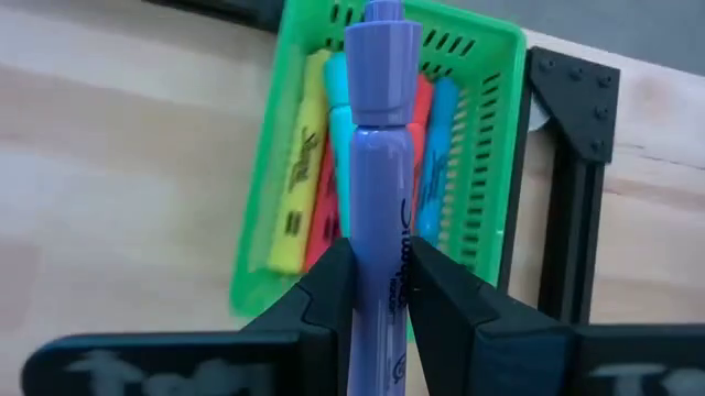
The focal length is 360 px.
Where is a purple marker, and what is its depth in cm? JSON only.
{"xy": [380, 39], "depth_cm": 8.1}
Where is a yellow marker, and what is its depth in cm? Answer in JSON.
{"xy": [294, 215], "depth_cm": 18.1}
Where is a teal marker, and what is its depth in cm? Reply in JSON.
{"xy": [342, 127], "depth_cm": 17.9}
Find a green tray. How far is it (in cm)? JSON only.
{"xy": [474, 44], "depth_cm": 18.6}
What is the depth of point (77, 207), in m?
0.192
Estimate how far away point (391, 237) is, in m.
0.090
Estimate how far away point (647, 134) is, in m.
0.249
